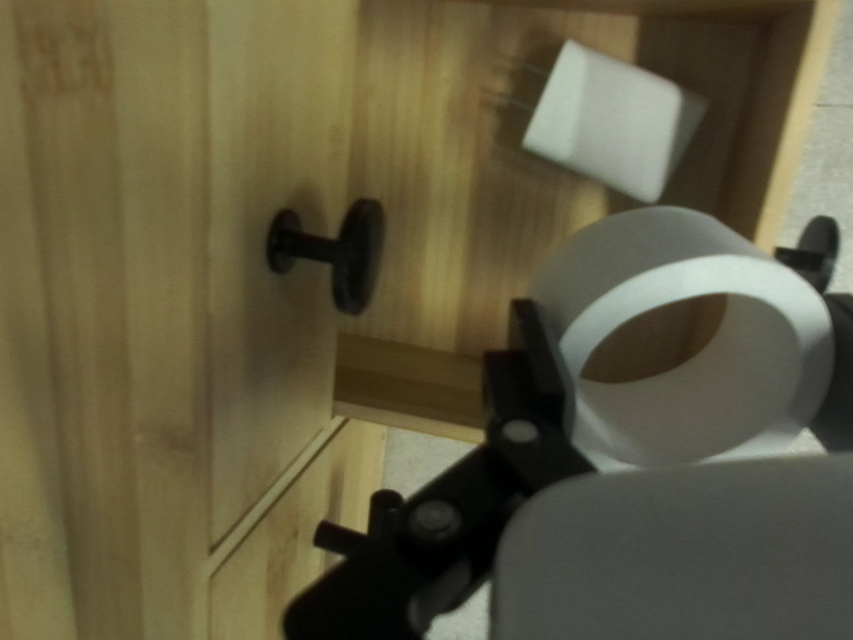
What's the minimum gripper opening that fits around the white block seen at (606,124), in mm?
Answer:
53 millimeters
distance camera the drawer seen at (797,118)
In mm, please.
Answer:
172 millimeters
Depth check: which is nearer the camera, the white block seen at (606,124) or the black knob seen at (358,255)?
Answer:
the black knob
